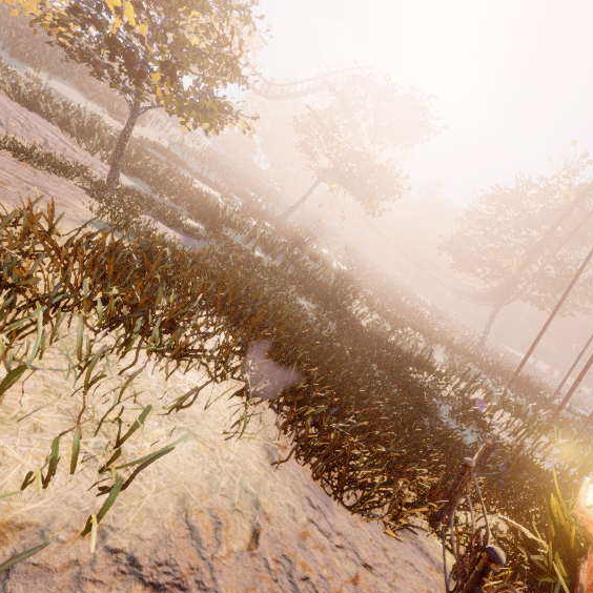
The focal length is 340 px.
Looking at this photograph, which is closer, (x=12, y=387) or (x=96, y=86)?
(x=12, y=387)

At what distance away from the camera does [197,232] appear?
1093 centimetres

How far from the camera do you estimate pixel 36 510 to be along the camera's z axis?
1393 millimetres

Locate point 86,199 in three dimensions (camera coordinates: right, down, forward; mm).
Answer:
(-5148, -2378, 8418)

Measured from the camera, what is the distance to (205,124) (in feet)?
31.0

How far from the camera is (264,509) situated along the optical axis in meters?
2.29

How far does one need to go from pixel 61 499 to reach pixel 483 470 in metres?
9.33

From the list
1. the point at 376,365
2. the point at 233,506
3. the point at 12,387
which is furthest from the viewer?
the point at 376,365

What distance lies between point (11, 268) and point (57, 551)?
2.00 metres

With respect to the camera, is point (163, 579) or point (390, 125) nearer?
point (163, 579)

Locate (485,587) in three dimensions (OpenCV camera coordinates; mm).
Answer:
(2102, 3238, 3633)

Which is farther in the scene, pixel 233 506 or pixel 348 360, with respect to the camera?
pixel 348 360

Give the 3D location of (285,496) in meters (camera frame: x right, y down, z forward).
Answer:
(-0.08, 1.56, 2.58)

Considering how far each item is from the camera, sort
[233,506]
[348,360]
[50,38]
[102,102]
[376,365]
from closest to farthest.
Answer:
1. [233,506]
2. [348,360]
3. [376,365]
4. [102,102]
5. [50,38]

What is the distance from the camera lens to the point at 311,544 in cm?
234

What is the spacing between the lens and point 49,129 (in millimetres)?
12530

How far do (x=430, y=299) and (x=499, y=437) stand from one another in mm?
60860

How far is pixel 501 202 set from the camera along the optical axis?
3370 cm

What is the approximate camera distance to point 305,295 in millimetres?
11788

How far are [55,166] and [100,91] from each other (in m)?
23.3

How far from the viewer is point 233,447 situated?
261cm

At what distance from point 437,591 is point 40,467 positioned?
3.72m

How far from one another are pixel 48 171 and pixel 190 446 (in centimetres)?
976
